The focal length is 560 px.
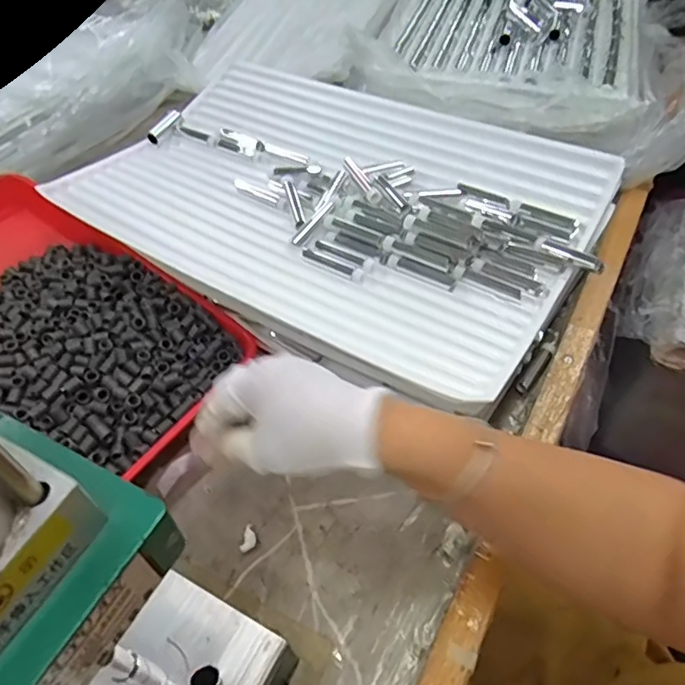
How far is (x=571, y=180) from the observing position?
547mm

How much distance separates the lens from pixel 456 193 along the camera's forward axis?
55.0 cm

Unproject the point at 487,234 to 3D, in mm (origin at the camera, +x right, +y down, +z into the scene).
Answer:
(132, -98, 512)

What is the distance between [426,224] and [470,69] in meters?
0.299

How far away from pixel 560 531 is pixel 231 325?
0.348 meters

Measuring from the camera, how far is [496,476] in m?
0.327

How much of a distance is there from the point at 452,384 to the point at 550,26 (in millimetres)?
596

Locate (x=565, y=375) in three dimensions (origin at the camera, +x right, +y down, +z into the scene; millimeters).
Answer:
(204, 30, 515)

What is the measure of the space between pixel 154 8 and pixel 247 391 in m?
0.860

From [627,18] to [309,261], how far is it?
2.126 ft

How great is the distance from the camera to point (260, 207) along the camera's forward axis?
0.570m

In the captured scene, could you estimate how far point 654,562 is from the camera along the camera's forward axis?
1.030ft

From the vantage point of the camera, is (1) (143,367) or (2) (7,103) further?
(2) (7,103)

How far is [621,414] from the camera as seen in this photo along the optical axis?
0.968 m

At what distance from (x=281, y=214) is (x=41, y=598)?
1.435 feet

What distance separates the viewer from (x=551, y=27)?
73.9 cm

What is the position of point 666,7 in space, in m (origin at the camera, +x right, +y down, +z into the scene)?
(0.576, -0.595, 0.997)

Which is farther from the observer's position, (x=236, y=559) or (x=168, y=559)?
(x=236, y=559)

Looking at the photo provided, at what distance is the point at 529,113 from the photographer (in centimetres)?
65.9

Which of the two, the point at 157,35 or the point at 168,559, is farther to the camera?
the point at 157,35

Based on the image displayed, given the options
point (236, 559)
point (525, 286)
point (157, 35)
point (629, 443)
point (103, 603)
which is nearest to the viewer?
point (103, 603)

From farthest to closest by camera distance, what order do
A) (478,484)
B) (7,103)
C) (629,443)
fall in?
(629,443) → (7,103) → (478,484)

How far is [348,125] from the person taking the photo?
644 mm
